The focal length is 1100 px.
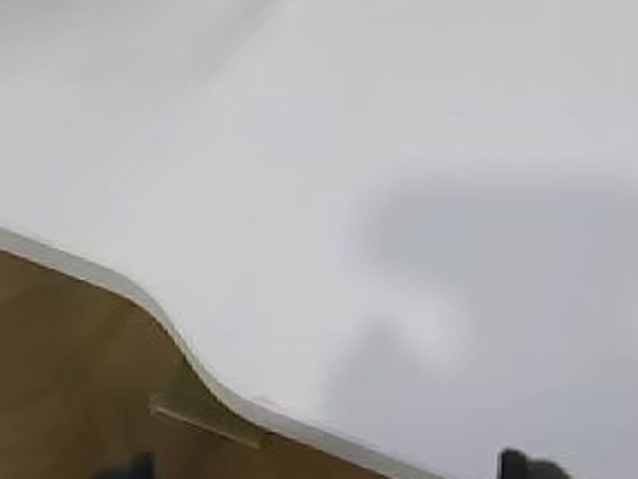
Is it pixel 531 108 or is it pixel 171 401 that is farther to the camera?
pixel 171 401

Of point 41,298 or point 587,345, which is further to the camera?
point 41,298

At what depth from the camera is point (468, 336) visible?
0.338 meters

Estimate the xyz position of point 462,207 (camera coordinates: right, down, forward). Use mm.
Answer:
(47, -11, 364)

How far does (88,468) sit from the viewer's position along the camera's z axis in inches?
45.72

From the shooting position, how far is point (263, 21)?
40.9 cm

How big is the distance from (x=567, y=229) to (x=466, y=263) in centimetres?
3.6

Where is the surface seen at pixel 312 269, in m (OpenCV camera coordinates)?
(-0.002, 0.010, 0.352)

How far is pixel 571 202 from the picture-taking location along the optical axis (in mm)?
363

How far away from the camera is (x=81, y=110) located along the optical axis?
1.272ft

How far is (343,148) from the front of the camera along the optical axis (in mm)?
377

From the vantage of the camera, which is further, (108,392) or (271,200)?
(108,392)

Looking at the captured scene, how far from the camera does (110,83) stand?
1.294 ft

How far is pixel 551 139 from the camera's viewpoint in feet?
1.239

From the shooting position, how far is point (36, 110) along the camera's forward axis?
1.273 ft

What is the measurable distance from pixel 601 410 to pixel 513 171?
9.0cm

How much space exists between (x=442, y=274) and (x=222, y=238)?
0.072 m

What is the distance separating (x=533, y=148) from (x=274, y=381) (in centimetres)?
12.2

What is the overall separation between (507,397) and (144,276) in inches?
4.74

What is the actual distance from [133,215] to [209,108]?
0.165 feet

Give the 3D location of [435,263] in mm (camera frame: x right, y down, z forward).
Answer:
(37, 8, 352)
